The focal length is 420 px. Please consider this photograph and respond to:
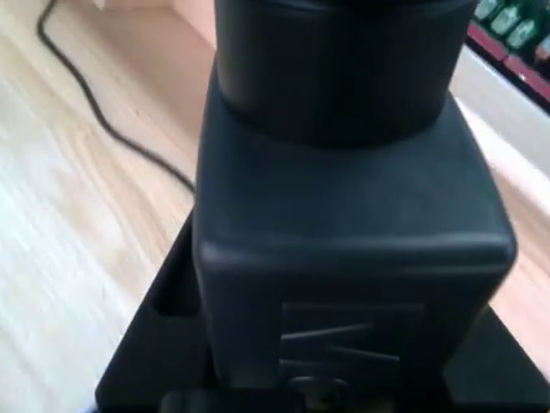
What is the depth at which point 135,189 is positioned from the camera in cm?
32.5

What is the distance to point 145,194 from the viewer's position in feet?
1.074

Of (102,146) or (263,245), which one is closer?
(263,245)

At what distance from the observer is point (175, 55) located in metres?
0.464

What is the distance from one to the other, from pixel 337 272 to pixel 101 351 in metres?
0.233

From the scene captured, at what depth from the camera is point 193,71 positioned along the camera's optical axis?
46.2 cm

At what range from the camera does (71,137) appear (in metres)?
0.324

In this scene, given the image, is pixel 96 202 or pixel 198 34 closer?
pixel 96 202

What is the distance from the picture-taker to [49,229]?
27.0 centimetres

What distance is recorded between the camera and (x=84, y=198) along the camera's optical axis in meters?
0.297

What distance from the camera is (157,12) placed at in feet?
1.636

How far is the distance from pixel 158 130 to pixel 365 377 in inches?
13.62

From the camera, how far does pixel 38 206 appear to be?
27.6 cm

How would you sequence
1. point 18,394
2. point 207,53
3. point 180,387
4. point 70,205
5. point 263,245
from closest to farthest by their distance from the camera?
1. point 263,245
2. point 180,387
3. point 18,394
4. point 70,205
5. point 207,53

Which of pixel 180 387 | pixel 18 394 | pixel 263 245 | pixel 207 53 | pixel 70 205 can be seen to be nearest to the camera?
pixel 263 245

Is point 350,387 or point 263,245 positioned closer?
point 263,245

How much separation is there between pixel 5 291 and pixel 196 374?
0.214 meters

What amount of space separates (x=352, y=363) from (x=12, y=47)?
1.307ft

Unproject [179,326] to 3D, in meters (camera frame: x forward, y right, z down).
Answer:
(0.080, -0.018, 0.023)

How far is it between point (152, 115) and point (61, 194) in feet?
0.417

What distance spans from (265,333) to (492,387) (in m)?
0.041

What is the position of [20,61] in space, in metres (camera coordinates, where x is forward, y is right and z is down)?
(0.343, -0.211, -0.120)

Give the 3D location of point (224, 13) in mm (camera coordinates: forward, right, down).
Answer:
(52, -6, -24)
